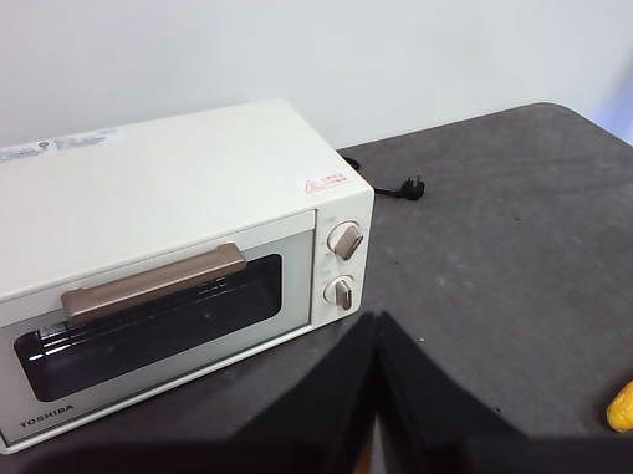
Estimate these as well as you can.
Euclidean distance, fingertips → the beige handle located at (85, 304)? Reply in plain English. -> The separation between the fingertips and the beige handle measures 352 mm.
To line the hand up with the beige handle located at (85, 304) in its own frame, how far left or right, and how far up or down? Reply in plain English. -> The sideways and vertical offset from the gripper's axis to the beige handle located at (85, 304) is 211 mm to the left and 132 mm down.
